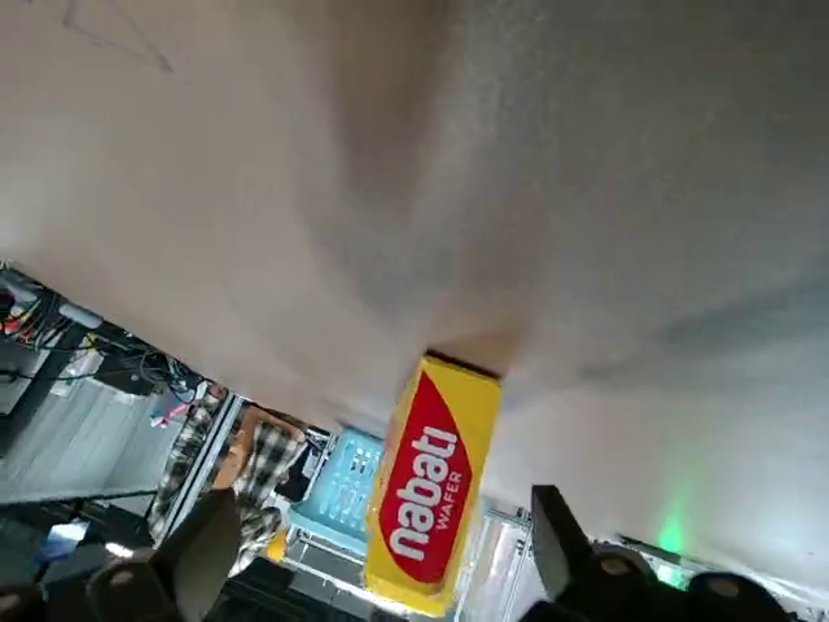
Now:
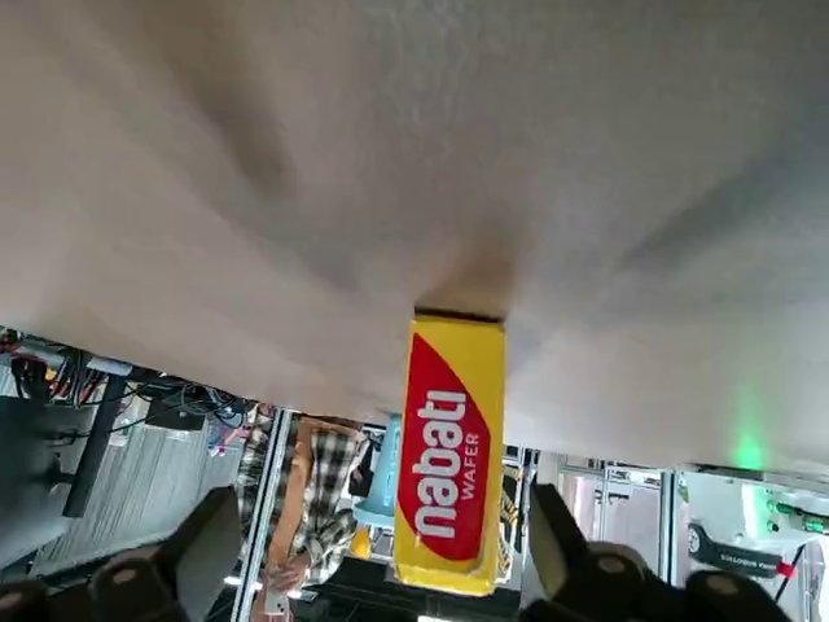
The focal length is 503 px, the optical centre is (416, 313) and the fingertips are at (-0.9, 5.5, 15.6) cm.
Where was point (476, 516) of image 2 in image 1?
[445, 545]
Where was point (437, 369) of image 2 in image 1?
[437, 409]
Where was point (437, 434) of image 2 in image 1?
[425, 466]
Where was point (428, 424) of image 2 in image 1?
[419, 455]
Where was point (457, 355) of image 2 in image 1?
[457, 400]
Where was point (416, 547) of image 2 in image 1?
[387, 562]
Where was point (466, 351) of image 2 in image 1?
[466, 399]
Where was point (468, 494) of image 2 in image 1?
[442, 524]
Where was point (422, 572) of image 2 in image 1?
[387, 585]
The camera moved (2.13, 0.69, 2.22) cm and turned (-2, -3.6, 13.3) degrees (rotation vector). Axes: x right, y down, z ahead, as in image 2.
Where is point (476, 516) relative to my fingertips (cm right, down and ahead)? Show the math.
Match in image 1: (445, 545)
Lens distortion: small
With the camera's turn undone = (445, 545) rotated by (2, 3.6, -13.3) degrees = (526, 510)
Disparity in x = 526 - 476 = 50 px
Pixels from centre = 526 - 416 = 110 px
Depth = (focal length * move right - pixels from centre * move ahead) / disparity = (503 * 2.13 - 110 * 2.22) / 50 = (1071.39 - 244.2) / 50 = 827.19 / 50 = 16.5 cm
Right of the camera = (x - centre x) * depth / focal length = (476 - 416) * 16.5 / 503 = 2.0 cm
Down from the camera = (y - centre y) * depth / focal length = (516 - 313) * 16.5 / 503 = 6.7 cm
Offset = (right, down, depth) - fingertips = (2.0, 6.7, 16.5) - (-0.9, 5.5, 15.6) = (2.9, 1.2, 0.9) cm
Between the fingers? maybe
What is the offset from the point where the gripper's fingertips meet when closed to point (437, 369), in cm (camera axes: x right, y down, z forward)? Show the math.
Match in image 1: (437, 409)
Lens distortion: small
With the camera's turn undone = (437, 409) rotated by (2, 3.6, -13.3) degrees = (488, 381)
Disparity in x = 488 - 437 = 51 px
Pixels from centre = 488 - 416 = 72 px
Depth = (focal length * move right - pixels from centre * move ahead) / disparity = (503 * 2.13 - 72 * 2.22) / 51 = (1071.39 - 159.84) / 51 = 911.55 / 51 = 17.9 cm
Right of the camera = (x - centre x) * depth / focal length = (437 - 416) * 17.9 / 503 = 0.7 cm
Down from the camera = (y - centre y) * depth / focal length = (369 - 313) * 17.9 / 503 = 2.0 cm
Offset = (right, down, depth) - fingertips = (0.7, 2.0, 17.9) - (-0.9, 5.5, 15.6) = (1.6, -3.5, 2.3) cm
Between the fingers? no
